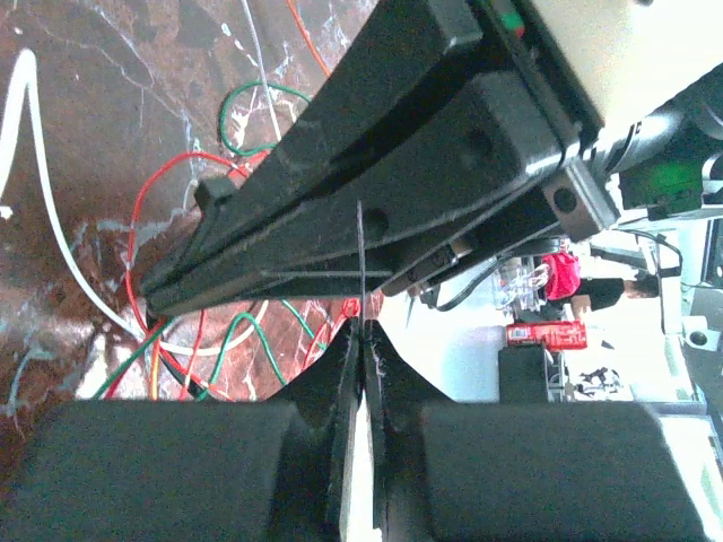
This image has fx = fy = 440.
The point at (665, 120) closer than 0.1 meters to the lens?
no
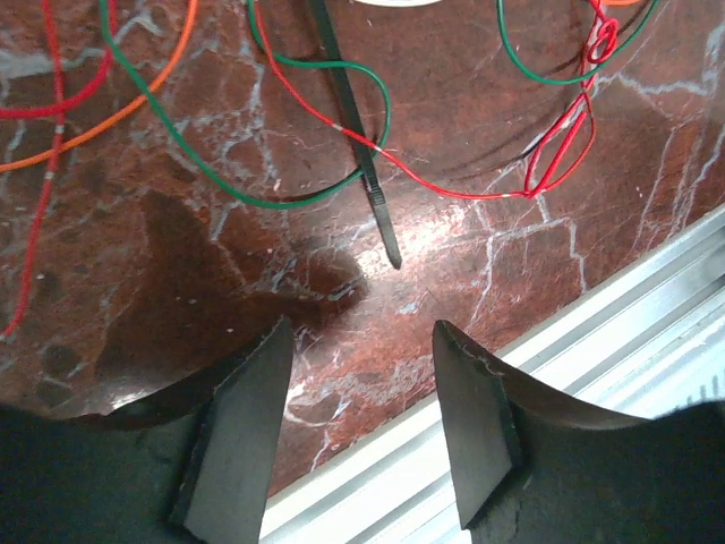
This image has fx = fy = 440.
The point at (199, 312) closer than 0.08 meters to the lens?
no
